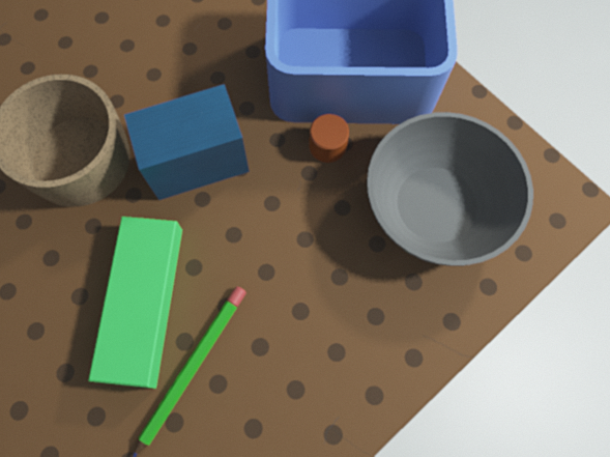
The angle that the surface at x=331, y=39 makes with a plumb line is 90°.
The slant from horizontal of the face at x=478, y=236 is 46°.
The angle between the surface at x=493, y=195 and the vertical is 42°.
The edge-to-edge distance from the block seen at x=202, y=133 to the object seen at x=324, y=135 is 0.046 m.
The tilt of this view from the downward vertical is 17°.
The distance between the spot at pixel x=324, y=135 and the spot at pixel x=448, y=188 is 0.093 m.
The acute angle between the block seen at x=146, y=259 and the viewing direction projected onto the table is 3°.
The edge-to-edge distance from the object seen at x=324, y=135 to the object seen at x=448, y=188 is 0.025 m.
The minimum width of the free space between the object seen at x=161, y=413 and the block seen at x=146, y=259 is 0.008 m.
